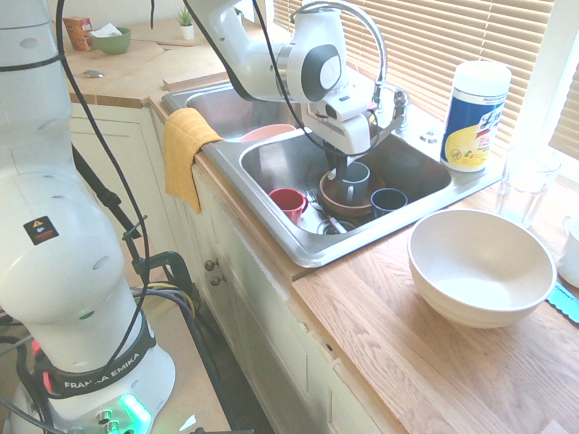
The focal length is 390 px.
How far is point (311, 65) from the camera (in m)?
0.599
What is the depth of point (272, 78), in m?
0.623
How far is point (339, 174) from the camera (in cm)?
84.9
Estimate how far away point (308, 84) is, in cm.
60.6
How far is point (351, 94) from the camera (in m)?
0.722
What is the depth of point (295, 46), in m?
0.615
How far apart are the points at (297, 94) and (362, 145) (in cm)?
17.0
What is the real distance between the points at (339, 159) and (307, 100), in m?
0.214
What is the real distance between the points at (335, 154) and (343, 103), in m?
0.136
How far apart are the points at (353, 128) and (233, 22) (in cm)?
26.2
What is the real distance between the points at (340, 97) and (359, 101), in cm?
3.5
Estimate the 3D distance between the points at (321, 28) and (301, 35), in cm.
3.6
